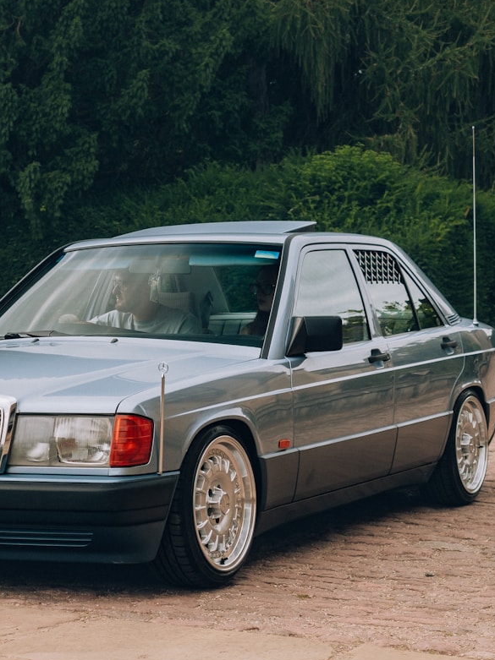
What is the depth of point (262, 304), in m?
6.801
